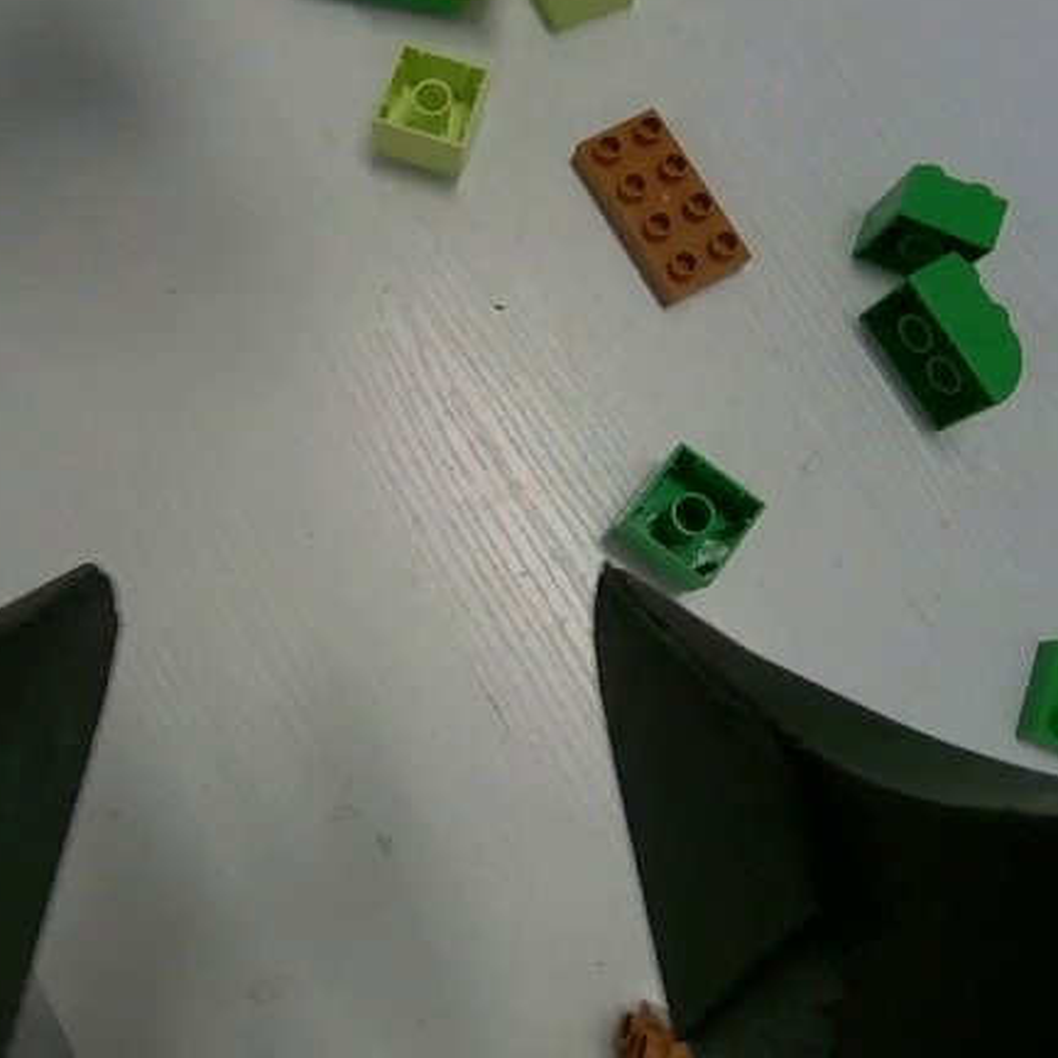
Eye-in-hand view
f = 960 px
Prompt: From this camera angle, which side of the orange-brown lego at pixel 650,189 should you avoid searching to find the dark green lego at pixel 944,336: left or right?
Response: left

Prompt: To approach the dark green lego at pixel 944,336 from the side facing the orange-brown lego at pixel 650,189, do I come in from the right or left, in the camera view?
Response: left

